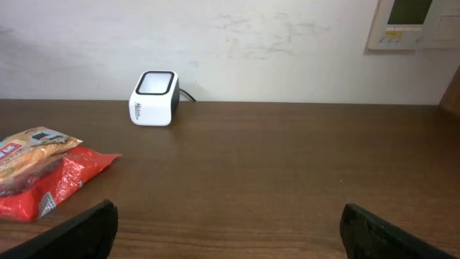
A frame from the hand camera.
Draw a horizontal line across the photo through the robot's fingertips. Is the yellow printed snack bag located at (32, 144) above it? Yes.
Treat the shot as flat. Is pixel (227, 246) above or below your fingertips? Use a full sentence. Pixel (227, 246) appears below the fingertips in the shot.
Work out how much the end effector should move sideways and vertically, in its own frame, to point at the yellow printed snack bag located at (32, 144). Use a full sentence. It's 12.2 in to the left and 4.1 in down in the gripper's frame.
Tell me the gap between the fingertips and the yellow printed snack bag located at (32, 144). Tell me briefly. roughly 16.1 in
